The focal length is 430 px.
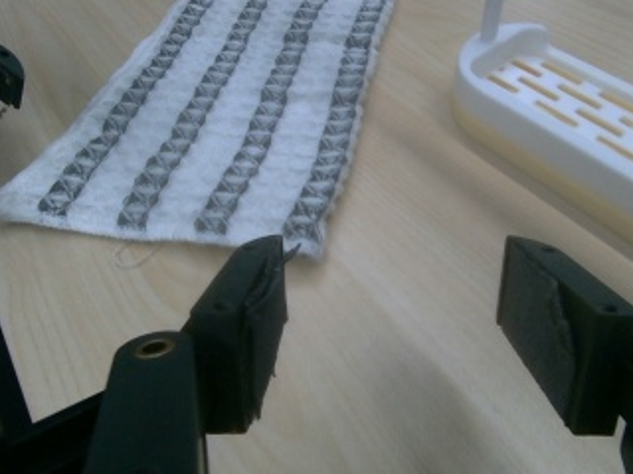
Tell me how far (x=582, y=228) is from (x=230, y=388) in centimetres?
14.8

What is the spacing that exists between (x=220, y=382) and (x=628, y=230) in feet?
0.51

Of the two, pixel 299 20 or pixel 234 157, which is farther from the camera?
pixel 299 20

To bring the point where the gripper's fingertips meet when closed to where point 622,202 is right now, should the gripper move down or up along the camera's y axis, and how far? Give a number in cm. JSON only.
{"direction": "up", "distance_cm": 1.9}

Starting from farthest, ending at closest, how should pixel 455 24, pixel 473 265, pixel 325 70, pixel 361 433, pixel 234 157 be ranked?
1. pixel 455 24
2. pixel 325 70
3. pixel 234 157
4. pixel 473 265
5. pixel 361 433

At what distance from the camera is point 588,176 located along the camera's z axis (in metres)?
0.15

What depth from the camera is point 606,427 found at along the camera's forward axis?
6.9 cm

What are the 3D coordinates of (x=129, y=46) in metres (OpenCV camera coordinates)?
(-0.108, -0.112, 0.260)

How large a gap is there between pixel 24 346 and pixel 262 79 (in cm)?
15.8

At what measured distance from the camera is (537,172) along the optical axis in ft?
0.56

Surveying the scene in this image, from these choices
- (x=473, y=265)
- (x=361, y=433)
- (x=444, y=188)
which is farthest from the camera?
(x=444, y=188)

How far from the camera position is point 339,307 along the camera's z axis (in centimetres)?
15.0

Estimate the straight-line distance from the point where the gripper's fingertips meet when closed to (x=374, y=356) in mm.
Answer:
42

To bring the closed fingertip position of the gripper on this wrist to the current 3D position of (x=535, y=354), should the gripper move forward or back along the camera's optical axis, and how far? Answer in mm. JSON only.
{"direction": "back", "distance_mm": 29}

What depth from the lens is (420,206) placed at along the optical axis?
0.17 metres

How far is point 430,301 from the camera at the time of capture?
0.15 meters

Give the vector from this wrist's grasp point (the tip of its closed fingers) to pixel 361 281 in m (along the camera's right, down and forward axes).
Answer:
(-0.002, 0.010, 0.044)

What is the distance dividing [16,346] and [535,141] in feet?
0.67

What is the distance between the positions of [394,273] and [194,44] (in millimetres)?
185

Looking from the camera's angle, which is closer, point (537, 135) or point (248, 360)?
point (248, 360)

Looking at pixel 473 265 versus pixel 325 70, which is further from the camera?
pixel 325 70

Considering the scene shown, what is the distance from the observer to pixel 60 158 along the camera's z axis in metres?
0.21

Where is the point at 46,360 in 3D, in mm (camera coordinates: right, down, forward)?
(-90, 41, 151)

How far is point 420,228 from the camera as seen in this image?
0.542 ft

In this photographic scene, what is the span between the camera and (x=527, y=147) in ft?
0.56

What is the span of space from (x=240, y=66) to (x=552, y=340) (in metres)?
0.21

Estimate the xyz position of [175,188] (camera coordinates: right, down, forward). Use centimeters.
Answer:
(-6.0, -2.1, 19.0)
